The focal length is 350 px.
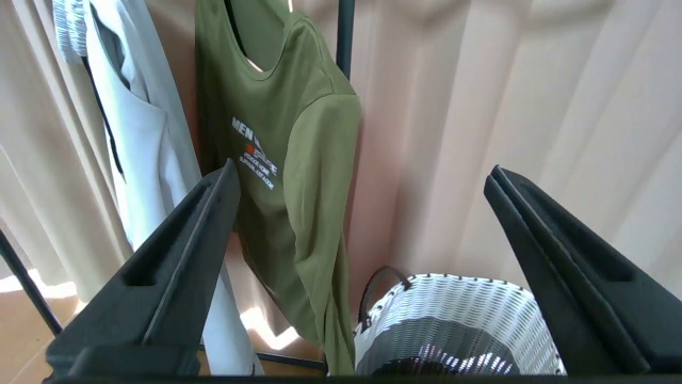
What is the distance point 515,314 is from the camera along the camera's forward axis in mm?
709

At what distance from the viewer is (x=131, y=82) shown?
33.5cm

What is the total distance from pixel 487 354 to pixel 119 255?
0.981 m

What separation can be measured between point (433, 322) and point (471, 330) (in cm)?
8.7

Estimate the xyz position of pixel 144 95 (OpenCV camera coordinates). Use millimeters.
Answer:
(-197, -98, 347)

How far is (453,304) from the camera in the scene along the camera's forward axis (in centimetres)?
75.2

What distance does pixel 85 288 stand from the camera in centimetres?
109.0

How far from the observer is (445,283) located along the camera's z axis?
0.718 meters

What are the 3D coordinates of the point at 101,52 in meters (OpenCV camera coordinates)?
(-0.218, -0.128, 0.314)

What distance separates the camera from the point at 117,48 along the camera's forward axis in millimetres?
325

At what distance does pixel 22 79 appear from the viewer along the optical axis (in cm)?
63.4

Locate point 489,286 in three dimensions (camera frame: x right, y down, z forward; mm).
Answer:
(314, 196, 716)

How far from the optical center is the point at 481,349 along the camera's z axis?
778 millimetres

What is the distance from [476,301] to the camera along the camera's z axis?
2.428 feet
